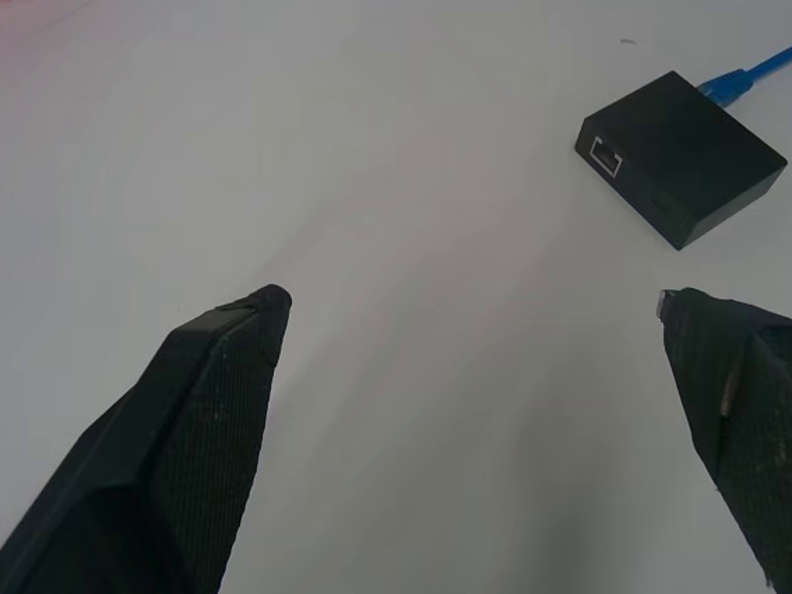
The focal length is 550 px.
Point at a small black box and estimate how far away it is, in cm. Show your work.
Position in the image: (664, 146)
Opposite edges: (622, 99), (737, 210)
Size in the image = √((737 − 622)² + (210 − 99)²) = 160 px
Physical size ≈ 5.6 cm
Depth = focal length × physical size ÷ size in the image = 550 × 5.6 ÷ 160 = 19.2 cm
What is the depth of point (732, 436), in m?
0.08
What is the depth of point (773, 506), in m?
0.07
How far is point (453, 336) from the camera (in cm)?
17.4
